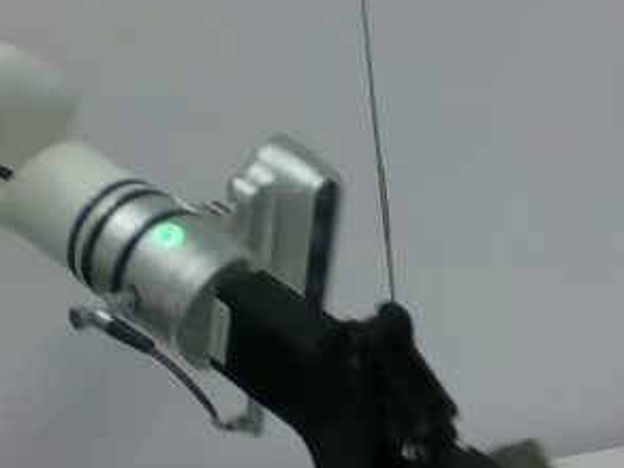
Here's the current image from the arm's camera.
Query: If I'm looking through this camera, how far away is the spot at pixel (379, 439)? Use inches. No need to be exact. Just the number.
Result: 20
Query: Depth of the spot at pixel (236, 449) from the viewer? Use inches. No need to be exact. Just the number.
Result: 35
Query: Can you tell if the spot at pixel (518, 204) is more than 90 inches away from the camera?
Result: No.
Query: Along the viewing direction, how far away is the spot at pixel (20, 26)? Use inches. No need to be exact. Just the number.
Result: 33
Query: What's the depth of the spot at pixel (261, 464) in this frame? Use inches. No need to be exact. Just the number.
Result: 35
